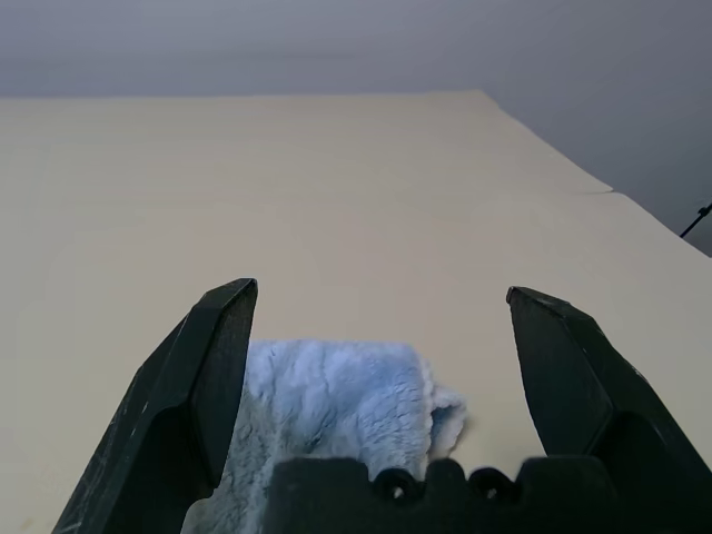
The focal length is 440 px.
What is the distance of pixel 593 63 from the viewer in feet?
2.328

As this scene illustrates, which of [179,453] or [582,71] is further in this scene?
[582,71]

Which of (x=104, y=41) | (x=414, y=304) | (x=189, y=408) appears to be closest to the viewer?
(x=189, y=408)

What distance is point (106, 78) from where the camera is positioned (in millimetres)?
626

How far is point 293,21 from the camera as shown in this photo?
61.5cm

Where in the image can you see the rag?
(335, 402)

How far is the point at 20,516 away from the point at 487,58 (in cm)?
74.9

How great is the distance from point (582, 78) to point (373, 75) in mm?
355

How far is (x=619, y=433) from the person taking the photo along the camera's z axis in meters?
0.078

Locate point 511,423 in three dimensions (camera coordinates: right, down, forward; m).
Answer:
(0.072, 0.069, 0.194)

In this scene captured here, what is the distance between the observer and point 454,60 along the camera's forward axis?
2.216 ft

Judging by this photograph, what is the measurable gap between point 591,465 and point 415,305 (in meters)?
0.204

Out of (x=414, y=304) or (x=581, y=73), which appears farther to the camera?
(x=581, y=73)

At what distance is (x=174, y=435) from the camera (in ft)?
0.243

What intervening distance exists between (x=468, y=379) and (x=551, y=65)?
0.673 m

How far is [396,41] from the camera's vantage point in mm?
649

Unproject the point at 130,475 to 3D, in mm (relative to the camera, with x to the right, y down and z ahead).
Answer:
(-31, 30, 62)

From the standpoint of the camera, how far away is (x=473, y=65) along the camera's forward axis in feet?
2.245
